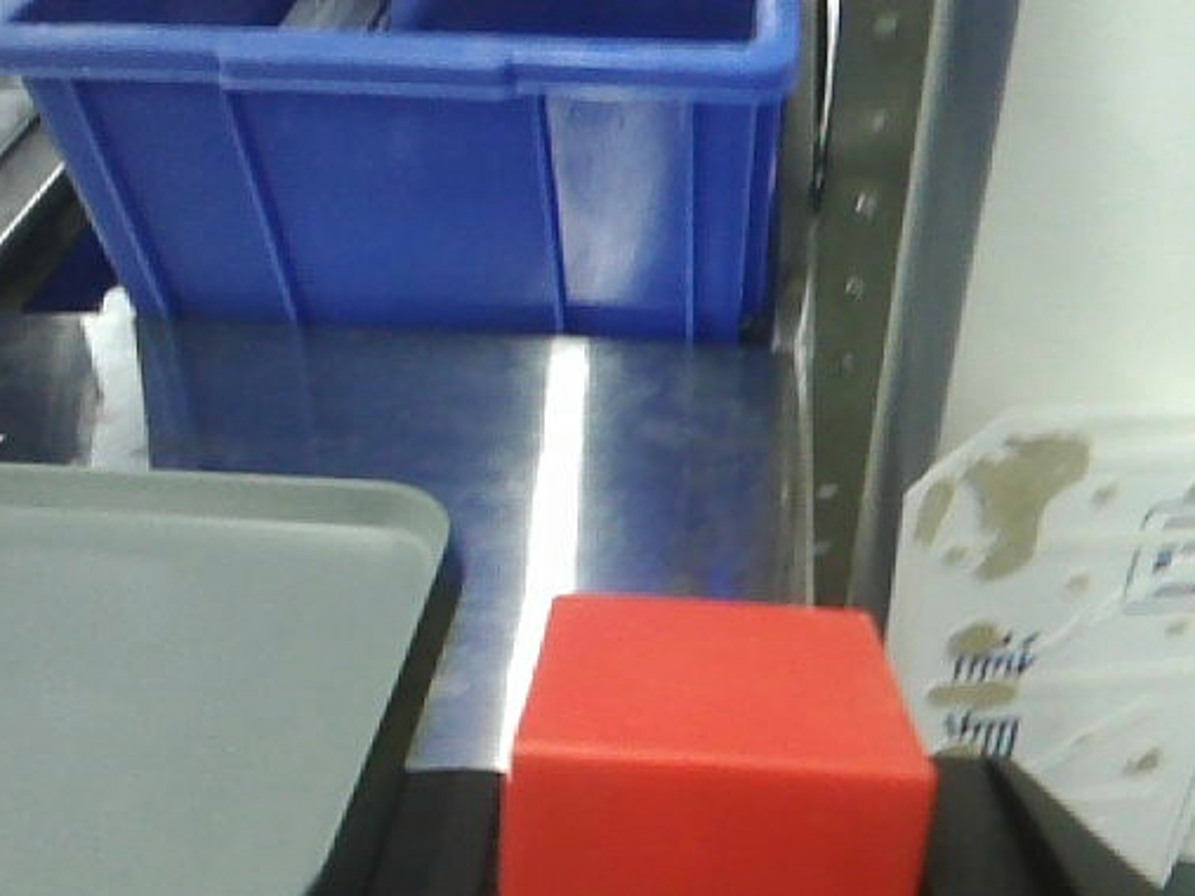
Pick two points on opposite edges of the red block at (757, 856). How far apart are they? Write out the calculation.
Real span ≈ 3.3 cm
Endpoints: (502, 841), (921, 867)
Apparent span = √((921 - 502)² + (867 - 841)²) = 420 px
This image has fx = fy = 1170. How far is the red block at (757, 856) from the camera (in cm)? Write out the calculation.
Depth = focal length · real span / apparent span = 1170 · 3.3 / 420 = 9.2 cm
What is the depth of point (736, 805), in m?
0.090
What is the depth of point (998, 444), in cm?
81.9
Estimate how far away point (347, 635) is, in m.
0.410
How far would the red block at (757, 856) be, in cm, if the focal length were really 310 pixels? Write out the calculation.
Depth = focal length · real span / apparent span = 310 · 3.3 / 420 = 2.4 cm
